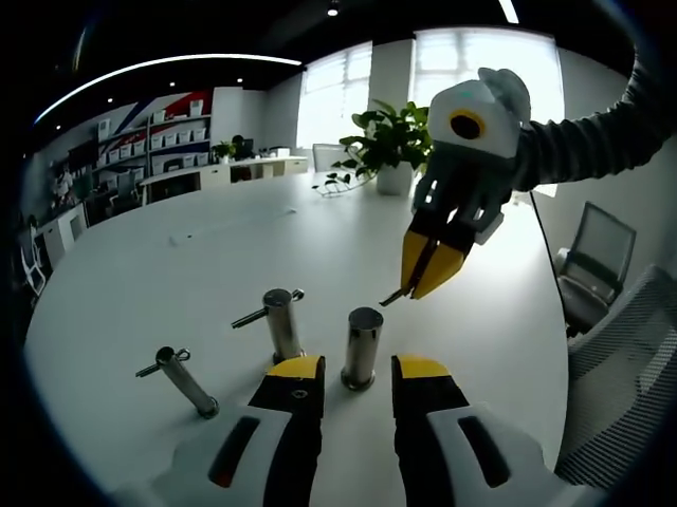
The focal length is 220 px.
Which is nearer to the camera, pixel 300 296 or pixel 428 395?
pixel 428 395

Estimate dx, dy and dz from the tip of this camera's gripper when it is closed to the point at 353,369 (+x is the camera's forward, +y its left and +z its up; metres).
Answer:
(0.023, 0.003, -0.016)

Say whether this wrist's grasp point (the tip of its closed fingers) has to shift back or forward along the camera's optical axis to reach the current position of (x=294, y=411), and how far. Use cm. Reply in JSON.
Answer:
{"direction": "back", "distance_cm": 5.3}

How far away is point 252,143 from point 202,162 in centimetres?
160.6

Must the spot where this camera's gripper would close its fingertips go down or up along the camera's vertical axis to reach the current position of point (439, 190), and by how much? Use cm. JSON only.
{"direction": "up", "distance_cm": 11.5}

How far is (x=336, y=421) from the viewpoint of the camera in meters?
0.121

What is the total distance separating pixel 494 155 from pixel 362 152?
69.1 centimetres

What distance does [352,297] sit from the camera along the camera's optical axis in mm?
247

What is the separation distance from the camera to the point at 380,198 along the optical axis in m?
0.713

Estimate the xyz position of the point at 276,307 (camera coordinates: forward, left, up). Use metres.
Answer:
(0.127, 0.046, -0.030)

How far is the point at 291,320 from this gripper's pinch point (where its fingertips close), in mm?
52

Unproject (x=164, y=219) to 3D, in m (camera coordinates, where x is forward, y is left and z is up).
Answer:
(0.454, 0.525, 0.109)

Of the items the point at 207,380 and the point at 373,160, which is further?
the point at 373,160

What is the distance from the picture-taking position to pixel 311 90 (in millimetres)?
3408

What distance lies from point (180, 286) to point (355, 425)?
260 mm

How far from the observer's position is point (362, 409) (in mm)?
131

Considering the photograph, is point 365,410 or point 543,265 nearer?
point 365,410

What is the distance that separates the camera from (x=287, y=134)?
4.162 metres

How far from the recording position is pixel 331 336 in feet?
0.636

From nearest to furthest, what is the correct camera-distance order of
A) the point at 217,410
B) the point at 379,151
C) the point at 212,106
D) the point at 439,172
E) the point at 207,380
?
the point at 217,410 → the point at 207,380 → the point at 439,172 → the point at 379,151 → the point at 212,106

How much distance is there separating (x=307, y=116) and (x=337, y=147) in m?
2.813

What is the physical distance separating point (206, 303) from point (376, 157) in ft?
2.225

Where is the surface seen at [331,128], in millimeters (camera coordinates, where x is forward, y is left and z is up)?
(3402, 366, 2246)

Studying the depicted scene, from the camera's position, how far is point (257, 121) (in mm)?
4402

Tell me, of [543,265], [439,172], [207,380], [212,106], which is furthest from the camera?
[212,106]

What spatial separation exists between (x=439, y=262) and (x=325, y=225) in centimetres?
31.7

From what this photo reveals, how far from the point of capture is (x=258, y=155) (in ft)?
11.104
